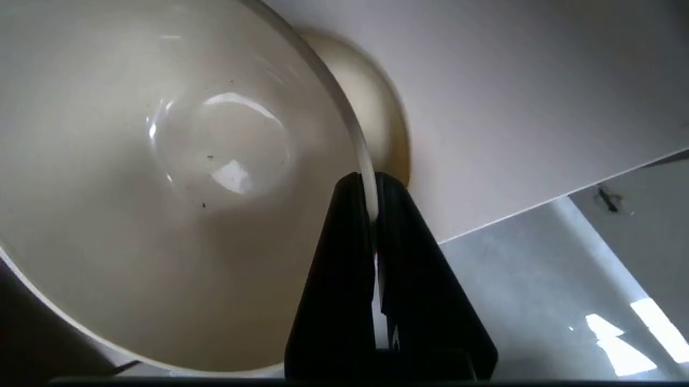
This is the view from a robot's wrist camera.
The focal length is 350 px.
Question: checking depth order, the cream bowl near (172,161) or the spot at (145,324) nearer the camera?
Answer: The spot at (145,324)

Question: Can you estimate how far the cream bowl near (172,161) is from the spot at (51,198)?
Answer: 55 mm

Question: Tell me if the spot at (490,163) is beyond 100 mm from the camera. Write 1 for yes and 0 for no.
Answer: 1

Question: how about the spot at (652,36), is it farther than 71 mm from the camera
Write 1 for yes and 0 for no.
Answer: 1

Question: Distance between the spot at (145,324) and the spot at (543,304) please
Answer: 513 mm

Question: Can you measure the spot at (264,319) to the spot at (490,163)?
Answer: 136 mm

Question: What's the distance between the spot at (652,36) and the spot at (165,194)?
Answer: 248 mm

